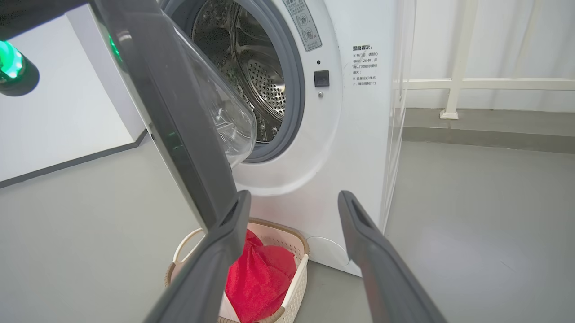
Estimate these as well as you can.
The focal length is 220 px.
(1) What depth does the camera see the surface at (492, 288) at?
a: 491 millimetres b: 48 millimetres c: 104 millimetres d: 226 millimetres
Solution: a
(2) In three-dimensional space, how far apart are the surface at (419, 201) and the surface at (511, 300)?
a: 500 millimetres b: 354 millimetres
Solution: b
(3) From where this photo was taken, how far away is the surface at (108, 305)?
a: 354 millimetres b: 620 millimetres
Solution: b
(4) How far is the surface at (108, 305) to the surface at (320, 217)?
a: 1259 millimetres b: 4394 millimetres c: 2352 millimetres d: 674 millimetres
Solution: d
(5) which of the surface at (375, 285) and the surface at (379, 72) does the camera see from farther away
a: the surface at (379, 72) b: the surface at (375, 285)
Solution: a
